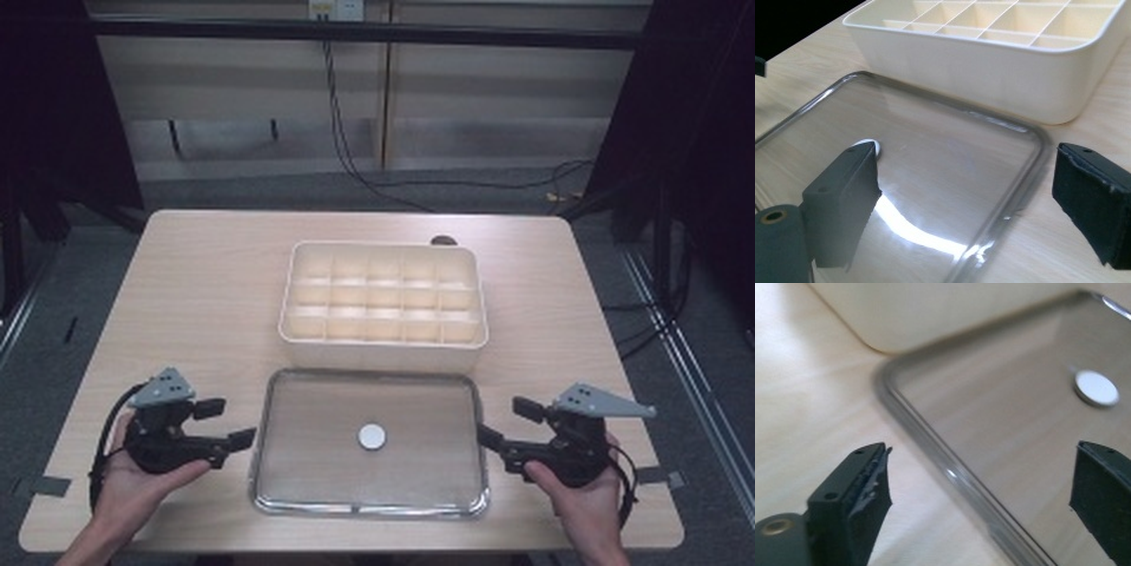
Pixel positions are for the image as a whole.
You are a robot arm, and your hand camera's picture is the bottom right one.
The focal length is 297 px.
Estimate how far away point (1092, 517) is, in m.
0.090
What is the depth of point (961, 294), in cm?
20.7
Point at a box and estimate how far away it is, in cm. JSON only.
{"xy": [936, 313], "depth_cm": 20.6}
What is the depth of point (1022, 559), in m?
0.154
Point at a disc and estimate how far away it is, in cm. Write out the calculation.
Position in the image: (1096, 387)
Edges: (1077, 371), (1112, 405)
Apparent size = √((1112 - 1077)² + (405 - 371)²) = 49 px
Physical size ≈ 4.2 cm
Depth = focal length × physical size / apparent size = 297 × 4.2 / 49 = 25.5 cm
